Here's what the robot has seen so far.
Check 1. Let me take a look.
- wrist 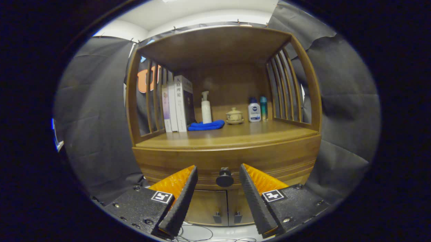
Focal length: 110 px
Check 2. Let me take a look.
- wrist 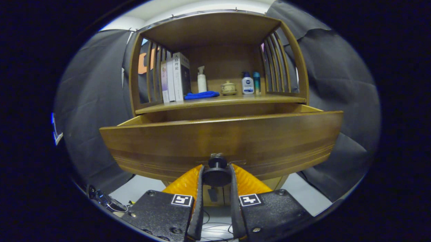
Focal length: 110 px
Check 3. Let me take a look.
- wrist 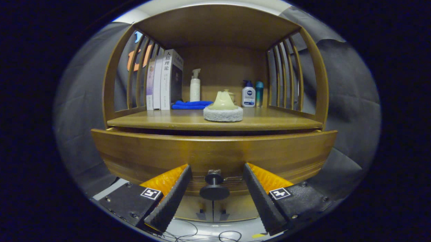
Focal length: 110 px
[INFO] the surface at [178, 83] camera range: 44.4 cm.
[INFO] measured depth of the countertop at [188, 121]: 18.4 cm.
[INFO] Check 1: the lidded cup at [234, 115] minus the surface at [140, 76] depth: -36.1 cm.
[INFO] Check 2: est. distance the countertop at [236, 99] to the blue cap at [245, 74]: 35.4 cm.
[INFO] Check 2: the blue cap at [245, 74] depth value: 52.6 cm.
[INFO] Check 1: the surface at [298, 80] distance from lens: 72.7 cm.
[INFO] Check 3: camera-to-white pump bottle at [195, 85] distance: 44.9 cm.
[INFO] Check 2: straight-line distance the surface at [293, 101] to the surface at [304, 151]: 17.3 cm.
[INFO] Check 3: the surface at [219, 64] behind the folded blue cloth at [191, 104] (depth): 9.8 cm.
